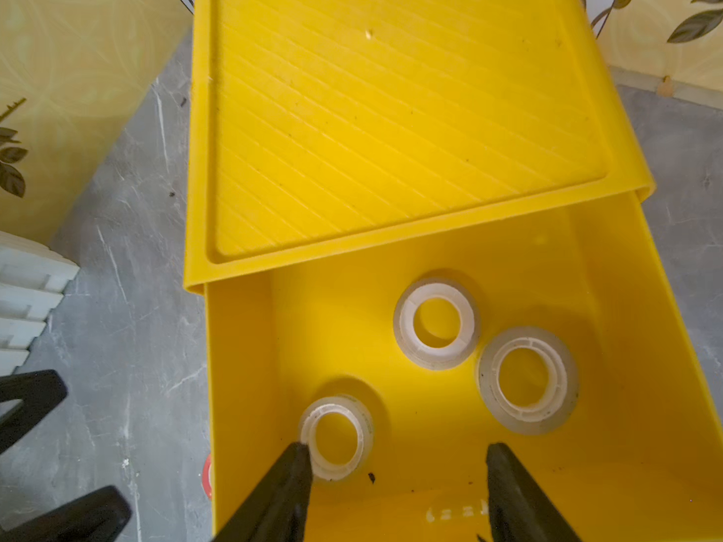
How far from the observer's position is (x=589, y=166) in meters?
0.114

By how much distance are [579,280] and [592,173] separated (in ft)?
0.246

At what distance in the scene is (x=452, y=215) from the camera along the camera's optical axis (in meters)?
0.120

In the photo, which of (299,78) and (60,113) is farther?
(60,113)

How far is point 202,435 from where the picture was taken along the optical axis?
14.30 inches

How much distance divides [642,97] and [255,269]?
434 millimetres

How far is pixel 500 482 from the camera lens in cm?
7.9

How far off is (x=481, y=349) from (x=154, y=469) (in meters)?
0.372

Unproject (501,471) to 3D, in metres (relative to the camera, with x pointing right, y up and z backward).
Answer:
(0.034, -0.046, -0.079)

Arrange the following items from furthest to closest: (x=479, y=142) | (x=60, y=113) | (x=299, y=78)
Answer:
(x=60, y=113) → (x=299, y=78) → (x=479, y=142)

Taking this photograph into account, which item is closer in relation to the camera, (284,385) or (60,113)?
(284,385)

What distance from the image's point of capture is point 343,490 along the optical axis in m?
0.178

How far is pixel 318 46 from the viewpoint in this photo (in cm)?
15.7

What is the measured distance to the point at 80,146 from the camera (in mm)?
507

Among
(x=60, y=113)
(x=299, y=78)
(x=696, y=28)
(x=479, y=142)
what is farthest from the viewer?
(x=60, y=113)

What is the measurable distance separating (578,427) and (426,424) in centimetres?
7.4

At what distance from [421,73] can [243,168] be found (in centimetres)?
8.6

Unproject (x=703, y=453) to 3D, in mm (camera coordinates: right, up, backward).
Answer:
(118, -59, -105)

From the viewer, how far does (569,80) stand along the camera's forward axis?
0.405 feet

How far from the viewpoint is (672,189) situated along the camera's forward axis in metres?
0.303

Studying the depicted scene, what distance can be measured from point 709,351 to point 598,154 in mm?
287

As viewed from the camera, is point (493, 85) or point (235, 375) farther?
point (235, 375)

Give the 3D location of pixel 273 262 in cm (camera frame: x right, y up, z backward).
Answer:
(-3.3, 0.3, -13.3)
